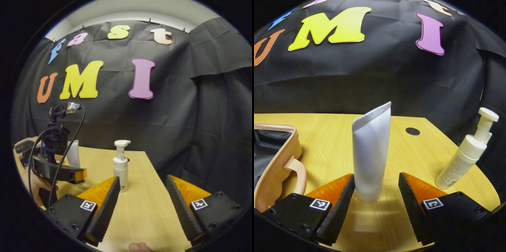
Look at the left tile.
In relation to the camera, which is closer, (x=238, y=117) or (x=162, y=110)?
(x=238, y=117)

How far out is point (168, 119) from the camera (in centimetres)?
81.3

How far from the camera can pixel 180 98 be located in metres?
0.796

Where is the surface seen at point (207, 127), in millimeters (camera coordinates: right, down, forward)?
(563, -5, 659)

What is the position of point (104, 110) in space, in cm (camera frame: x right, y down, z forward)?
(-15.2, -12.8, 80.8)

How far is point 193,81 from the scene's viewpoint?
0.773 metres

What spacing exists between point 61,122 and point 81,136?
0.687 ft

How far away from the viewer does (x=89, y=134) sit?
827mm

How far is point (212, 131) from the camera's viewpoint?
61.0 cm

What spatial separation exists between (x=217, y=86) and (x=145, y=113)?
57.0 cm

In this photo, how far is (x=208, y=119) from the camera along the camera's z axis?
650 mm

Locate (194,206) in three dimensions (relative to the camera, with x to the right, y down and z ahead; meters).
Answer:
(0.049, 0.068, 0.053)

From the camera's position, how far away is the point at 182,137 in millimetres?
822

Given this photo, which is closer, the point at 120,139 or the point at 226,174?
the point at 226,174

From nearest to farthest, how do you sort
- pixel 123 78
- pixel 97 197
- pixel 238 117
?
pixel 97 197
pixel 238 117
pixel 123 78

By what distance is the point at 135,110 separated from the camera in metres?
0.806

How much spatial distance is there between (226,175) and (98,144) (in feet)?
3.065

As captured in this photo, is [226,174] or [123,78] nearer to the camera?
[226,174]

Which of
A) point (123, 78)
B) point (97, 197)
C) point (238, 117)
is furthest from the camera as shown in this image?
point (123, 78)

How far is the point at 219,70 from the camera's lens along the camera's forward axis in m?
0.483

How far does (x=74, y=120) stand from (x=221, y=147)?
3.409 ft

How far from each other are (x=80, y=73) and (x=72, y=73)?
0.076 m

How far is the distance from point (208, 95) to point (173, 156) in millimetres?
613
